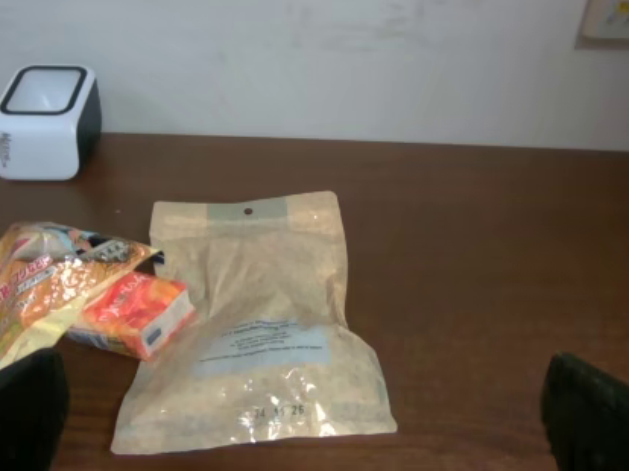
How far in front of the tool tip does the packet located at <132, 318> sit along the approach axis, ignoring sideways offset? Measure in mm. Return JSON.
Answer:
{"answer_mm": 166}
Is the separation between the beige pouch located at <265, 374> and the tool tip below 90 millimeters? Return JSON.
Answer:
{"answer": false}
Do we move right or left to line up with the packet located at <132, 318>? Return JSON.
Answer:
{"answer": "left"}
